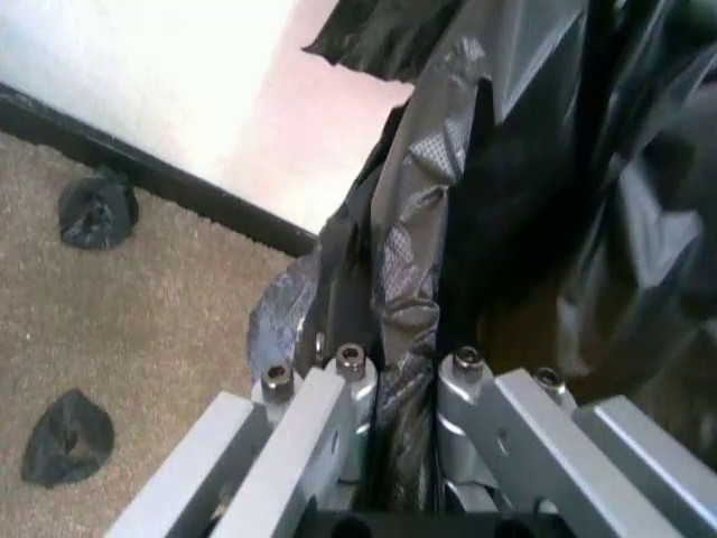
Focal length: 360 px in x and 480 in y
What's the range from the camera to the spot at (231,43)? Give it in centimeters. 29.6
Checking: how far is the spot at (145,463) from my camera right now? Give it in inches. 14.5
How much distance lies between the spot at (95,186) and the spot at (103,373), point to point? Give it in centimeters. 15.1
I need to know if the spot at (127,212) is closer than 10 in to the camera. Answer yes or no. No.
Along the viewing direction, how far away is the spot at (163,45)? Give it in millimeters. 298
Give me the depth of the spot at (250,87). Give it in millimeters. 329
